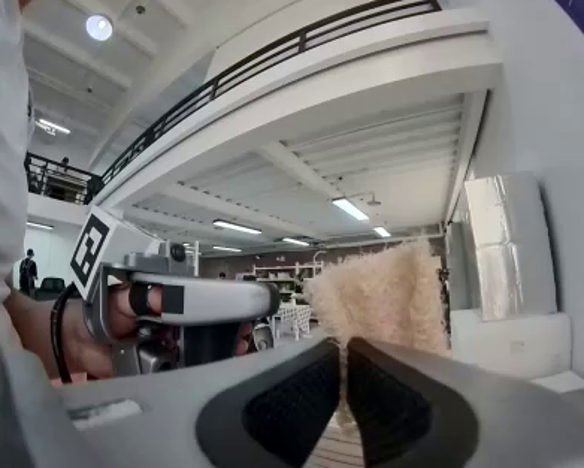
Operator: How far away does point (292, 416) sit from the point where this was shot (metres)?
Robot: 0.07
Operator: Any idea how far point (444, 177) is from point (545, 272) (metres)?
Robot: 2.74
Operator: Let me know the depth of point (235, 29). Give it in metres.
Robot: 2.77
Operator: how far is point (474, 59) from point (318, 88) in real life
Give it in metres.
Robot: 1.04
Operator: With point (484, 136) as zero, what's the depth of point (444, 177) (metres)?
Robot: 1.46
